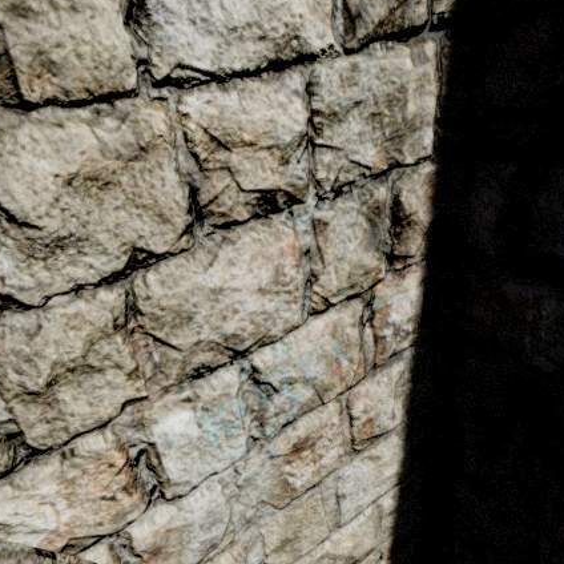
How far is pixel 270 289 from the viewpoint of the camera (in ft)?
4.60

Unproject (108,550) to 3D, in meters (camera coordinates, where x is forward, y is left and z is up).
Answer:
(1.34, 0.57, -0.88)

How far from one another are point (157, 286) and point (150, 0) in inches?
26.8

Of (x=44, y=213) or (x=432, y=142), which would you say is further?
(x=432, y=142)

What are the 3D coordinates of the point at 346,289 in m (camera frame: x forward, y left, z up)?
(1.62, -0.23, -0.03)

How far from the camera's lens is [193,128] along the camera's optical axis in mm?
1084

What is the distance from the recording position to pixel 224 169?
117 cm

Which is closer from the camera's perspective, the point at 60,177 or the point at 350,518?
the point at 60,177

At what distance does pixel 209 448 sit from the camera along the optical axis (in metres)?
1.46

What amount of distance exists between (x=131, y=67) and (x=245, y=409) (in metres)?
1.11

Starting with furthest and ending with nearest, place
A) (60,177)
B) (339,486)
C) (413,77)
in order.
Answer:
1. (339,486)
2. (413,77)
3. (60,177)

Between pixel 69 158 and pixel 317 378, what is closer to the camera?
pixel 69 158

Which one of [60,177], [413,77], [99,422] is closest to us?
[60,177]

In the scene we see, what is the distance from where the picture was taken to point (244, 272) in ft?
4.32

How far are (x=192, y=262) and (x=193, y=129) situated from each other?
36 cm

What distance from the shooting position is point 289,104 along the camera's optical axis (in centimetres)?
123

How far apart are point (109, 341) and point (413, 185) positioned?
1.21 m

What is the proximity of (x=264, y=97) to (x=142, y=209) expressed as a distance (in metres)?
0.46

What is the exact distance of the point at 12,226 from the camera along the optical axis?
90cm

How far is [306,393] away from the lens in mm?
1670

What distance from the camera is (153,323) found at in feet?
3.88

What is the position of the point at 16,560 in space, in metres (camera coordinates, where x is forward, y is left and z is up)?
(1.09, 0.73, -0.77)

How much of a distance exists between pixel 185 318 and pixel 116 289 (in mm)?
233
